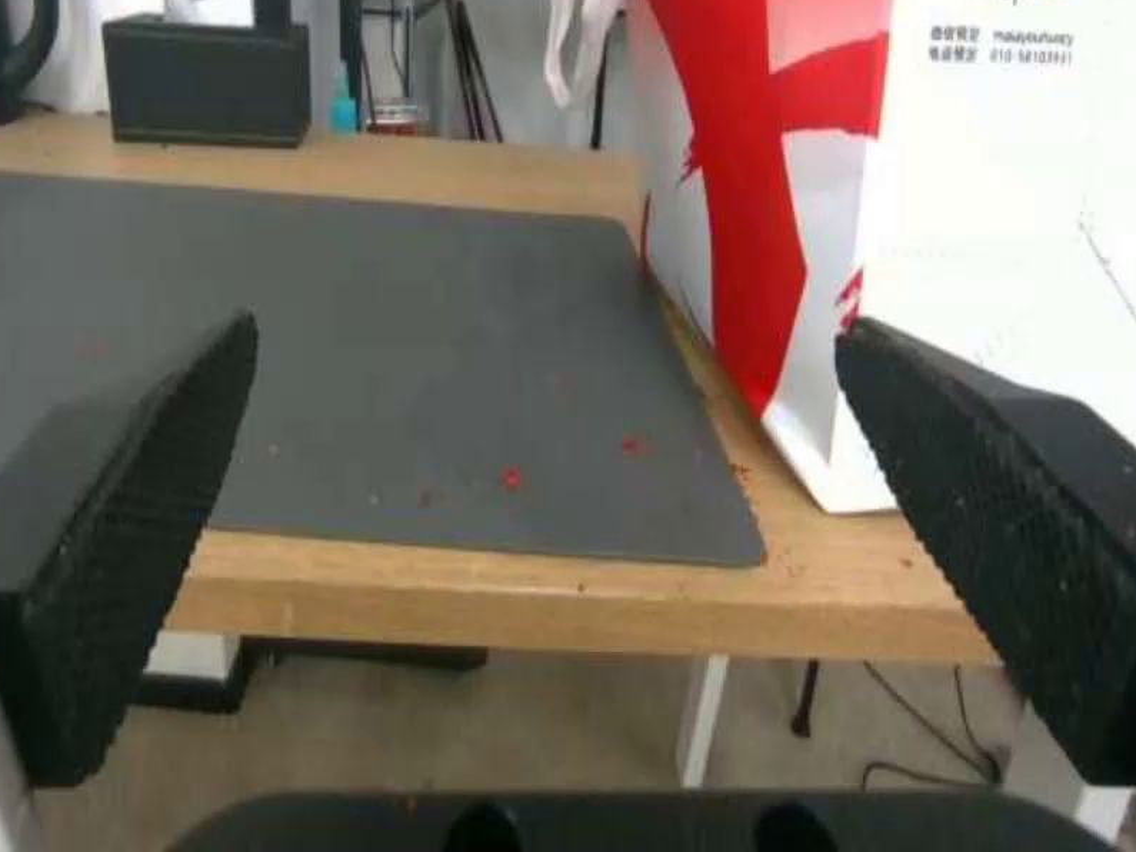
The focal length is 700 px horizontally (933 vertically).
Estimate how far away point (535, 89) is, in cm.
299.1
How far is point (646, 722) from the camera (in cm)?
129.0
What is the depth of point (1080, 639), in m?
0.08
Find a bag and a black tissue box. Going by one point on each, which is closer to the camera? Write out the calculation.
Bag: pixel (883, 32), depth ≈ 27.8 cm
Black tissue box: pixel (187, 85), depth ≈ 76.2 cm
Depths: 27.8 < 76.2
Closer: bag
